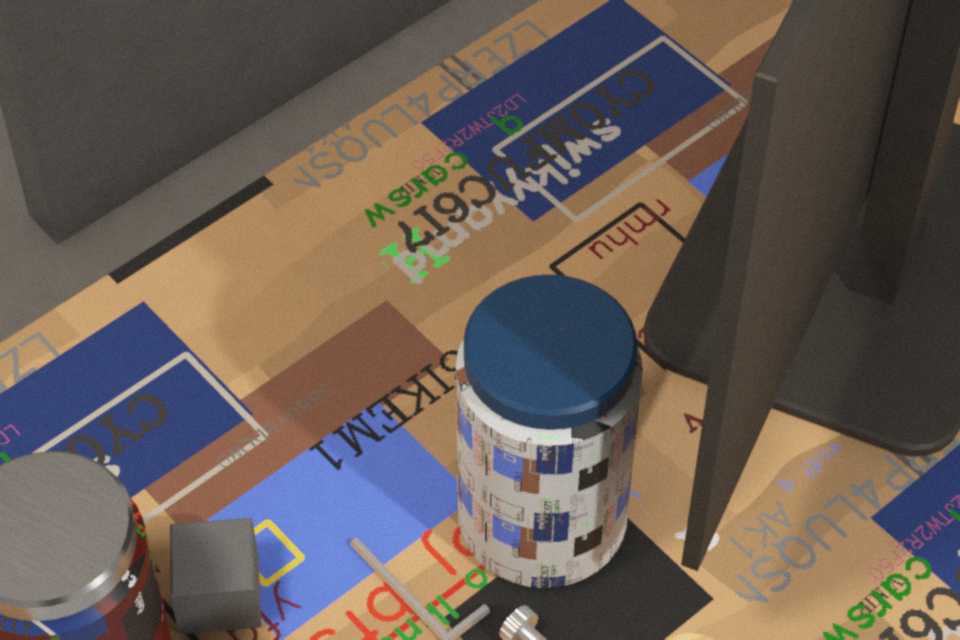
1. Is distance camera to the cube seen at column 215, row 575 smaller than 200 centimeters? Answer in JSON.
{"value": true}
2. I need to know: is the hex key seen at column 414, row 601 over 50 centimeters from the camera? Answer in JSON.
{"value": true}
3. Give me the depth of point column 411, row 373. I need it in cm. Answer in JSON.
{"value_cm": 112.8}
